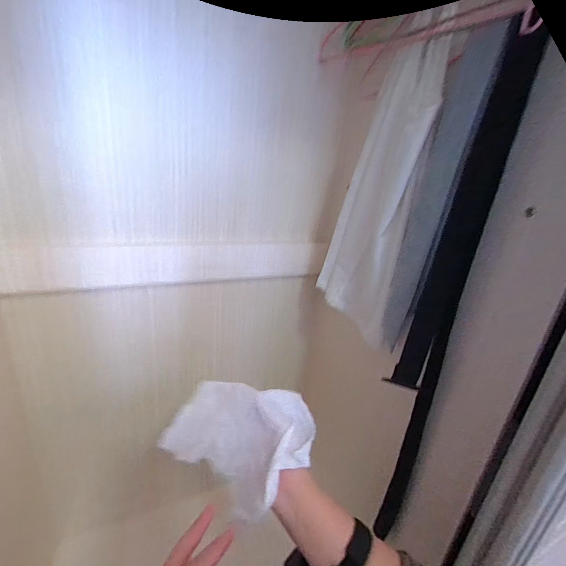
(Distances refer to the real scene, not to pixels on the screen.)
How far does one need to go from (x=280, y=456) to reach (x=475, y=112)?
0.477 meters

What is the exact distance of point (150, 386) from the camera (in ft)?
2.368

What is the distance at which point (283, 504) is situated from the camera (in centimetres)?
35.0

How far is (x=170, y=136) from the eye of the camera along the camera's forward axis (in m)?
0.545

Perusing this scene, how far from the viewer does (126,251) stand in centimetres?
58.2

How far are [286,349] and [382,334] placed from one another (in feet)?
1.143

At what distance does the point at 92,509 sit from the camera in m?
0.704

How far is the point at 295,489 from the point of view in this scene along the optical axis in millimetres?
350

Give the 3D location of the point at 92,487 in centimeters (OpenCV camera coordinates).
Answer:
(-44.3, 47.7, 71.2)

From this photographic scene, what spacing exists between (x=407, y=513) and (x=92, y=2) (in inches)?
40.45

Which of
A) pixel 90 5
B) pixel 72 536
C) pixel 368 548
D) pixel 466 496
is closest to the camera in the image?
pixel 368 548

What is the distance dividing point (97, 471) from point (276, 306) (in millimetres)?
573

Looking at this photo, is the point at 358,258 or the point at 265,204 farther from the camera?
the point at 265,204

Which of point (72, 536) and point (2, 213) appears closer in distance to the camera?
point (2, 213)

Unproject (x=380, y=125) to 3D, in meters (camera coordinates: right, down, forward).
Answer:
(0.167, -0.270, 0.521)

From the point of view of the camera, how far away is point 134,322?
65.0 centimetres

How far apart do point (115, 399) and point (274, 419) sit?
0.500 m

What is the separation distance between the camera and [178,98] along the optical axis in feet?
1.721

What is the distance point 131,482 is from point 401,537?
0.633m

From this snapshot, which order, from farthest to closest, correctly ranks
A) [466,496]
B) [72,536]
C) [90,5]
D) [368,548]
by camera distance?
[72,536]
[466,496]
[90,5]
[368,548]

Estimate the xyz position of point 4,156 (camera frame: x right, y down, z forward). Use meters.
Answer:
(-0.424, -0.193, 0.465)

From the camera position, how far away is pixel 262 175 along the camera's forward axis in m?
0.649

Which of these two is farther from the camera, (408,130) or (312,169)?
(312,169)
